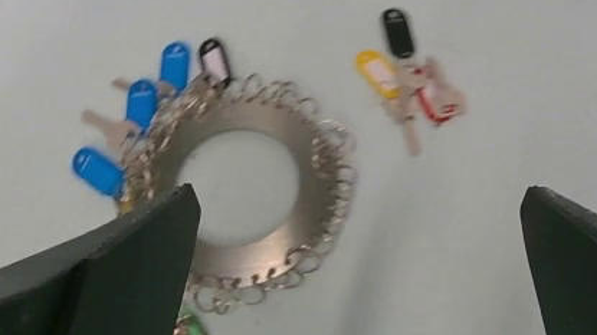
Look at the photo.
(1) what's the side-to-side gap from the fingers to the silver key at (118,132)
Use a full sentence.
Solution: The horizontal offset in the image from the tool tip to the silver key at (118,132) is 17.9 cm to the left.
(2) How far is it, along the gripper's heading, from the fingertips to the silver key at (118,132)? Use a full sentence.
Solution: The silver key at (118,132) lies ahead of the gripper tips, along the gripper axis, by 18.1 cm.
